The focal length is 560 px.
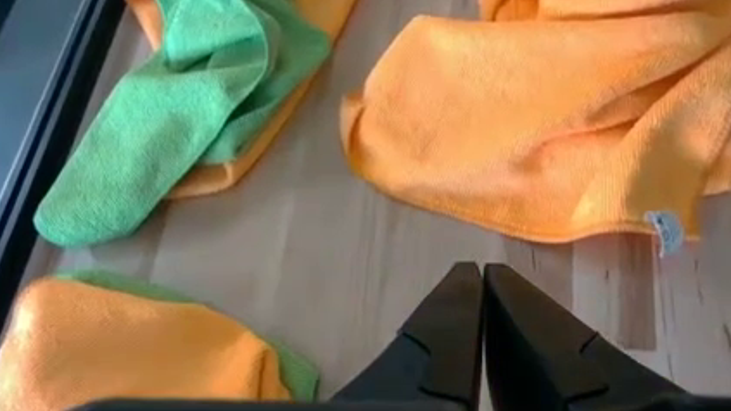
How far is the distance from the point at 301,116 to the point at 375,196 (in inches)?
3.36

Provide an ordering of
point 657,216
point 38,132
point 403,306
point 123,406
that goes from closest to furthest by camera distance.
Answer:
point 123,406, point 657,216, point 403,306, point 38,132

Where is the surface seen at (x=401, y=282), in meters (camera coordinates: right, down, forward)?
(0.022, 0.046, 0.337)

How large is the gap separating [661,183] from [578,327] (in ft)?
0.825

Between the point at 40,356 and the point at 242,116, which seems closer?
the point at 40,356

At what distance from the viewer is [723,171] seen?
294 millimetres

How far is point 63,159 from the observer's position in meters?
0.440

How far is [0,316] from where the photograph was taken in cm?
39.7

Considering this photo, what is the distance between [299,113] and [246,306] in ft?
0.453

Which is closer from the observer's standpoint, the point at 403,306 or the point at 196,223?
the point at 403,306

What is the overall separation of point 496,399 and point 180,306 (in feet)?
0.879

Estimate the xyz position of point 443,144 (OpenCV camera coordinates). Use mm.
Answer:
(48, -37, 336)

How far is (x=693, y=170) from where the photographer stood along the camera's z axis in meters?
0.291

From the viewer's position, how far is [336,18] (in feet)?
1.363

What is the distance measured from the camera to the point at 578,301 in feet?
1.001

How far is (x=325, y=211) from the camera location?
14.50 inches

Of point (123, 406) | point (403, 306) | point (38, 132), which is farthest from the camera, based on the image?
point (38, 132)

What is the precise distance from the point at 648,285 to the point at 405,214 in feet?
0.490

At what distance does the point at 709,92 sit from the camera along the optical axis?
284mm

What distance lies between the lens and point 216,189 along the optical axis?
388 millimetres

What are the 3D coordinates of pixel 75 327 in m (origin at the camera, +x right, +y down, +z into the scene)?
(-0.150, 0.063, 0.312)

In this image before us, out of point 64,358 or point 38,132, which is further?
point 38,132

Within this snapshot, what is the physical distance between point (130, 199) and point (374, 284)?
167mm
